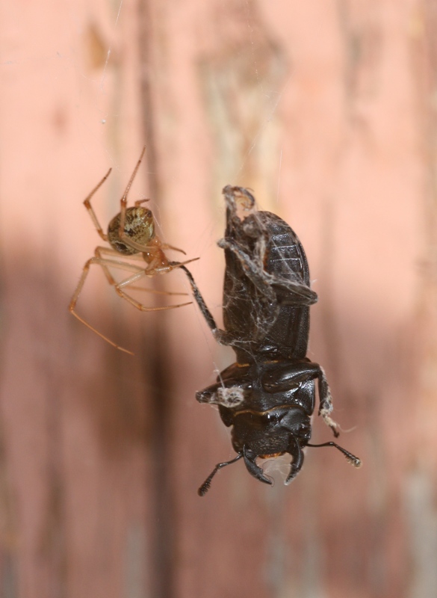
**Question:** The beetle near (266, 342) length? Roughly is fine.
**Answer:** Around 2 centimeters long.

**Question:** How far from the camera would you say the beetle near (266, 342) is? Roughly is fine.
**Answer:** Approximately 5 centimeters.

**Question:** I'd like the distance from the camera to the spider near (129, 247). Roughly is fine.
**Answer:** 6 centimeters, roughly.

